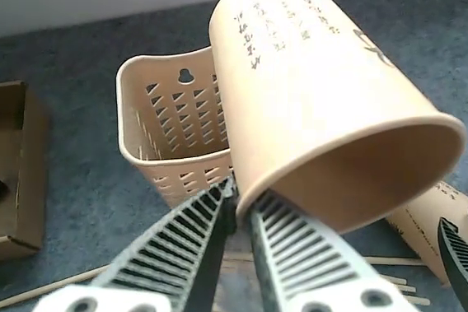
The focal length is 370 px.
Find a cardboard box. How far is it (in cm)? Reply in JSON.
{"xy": [16, 117], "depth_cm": 39.7}
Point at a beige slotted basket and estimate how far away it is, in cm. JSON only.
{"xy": [171, 126], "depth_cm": 31.2}
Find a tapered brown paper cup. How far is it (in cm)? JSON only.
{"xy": [330, 129], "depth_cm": 9.6}
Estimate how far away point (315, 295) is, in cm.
7.6
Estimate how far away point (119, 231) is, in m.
0.343
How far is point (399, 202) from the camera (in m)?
0.147
